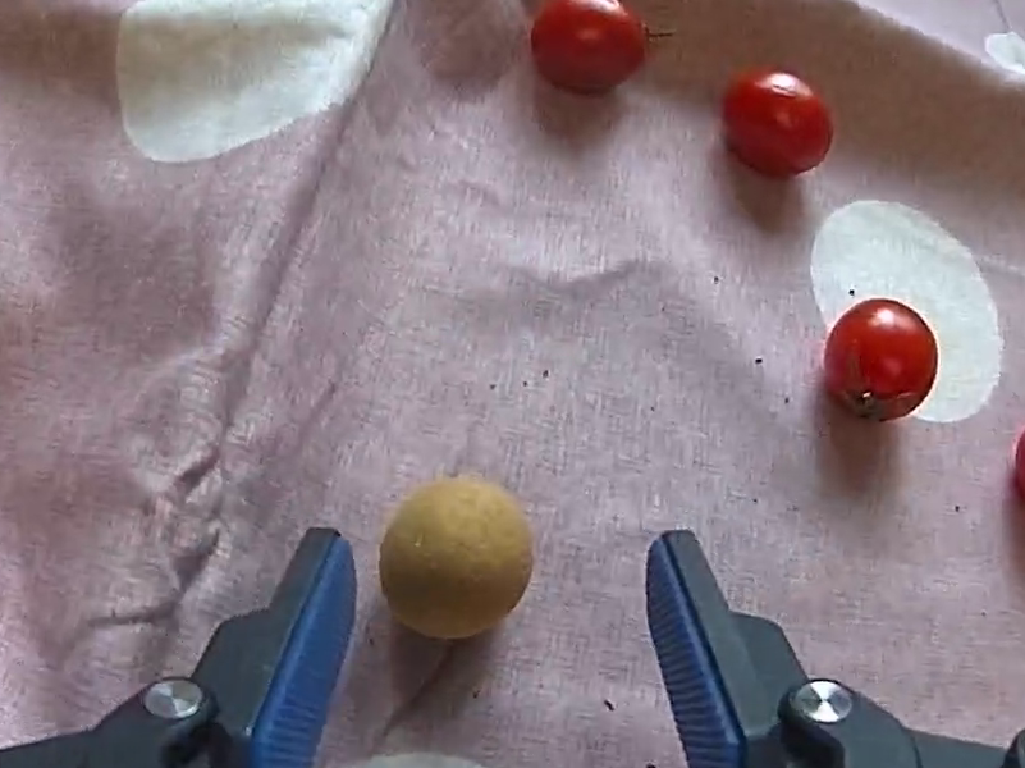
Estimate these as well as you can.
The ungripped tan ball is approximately 1.0 in in width.
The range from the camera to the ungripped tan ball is 4.6 in.
